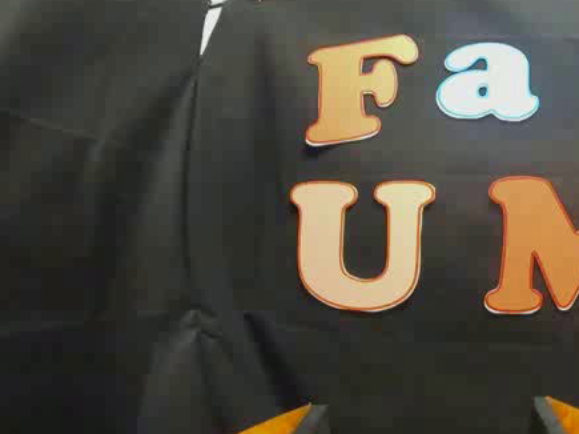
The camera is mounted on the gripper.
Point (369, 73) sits 89.0 cm from the camera.
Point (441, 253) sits 74.4 cm from the camera.
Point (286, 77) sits 98.7 cm from the camera.
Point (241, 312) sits 96.8 cm from the camera.
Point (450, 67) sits 80.2 cm from the camera.
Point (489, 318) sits 68.0 cm from the camera.
